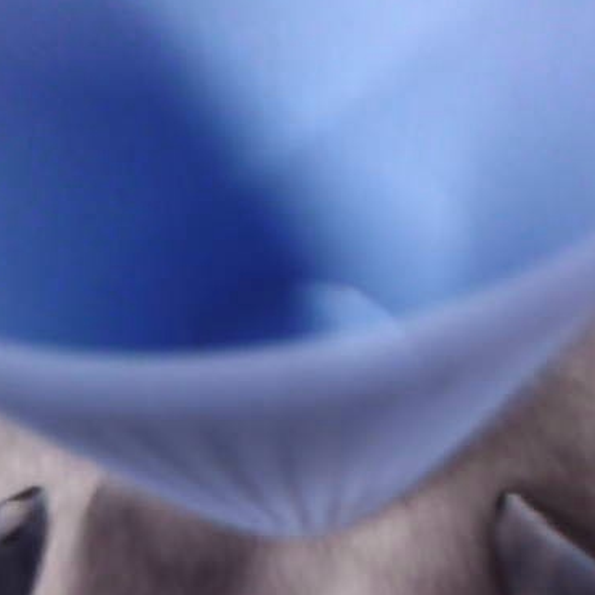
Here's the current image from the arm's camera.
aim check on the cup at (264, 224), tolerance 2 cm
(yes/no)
No
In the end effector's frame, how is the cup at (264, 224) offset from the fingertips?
Left: 0.2 cm; up: 4.9 cm; forward: 1.7 cm
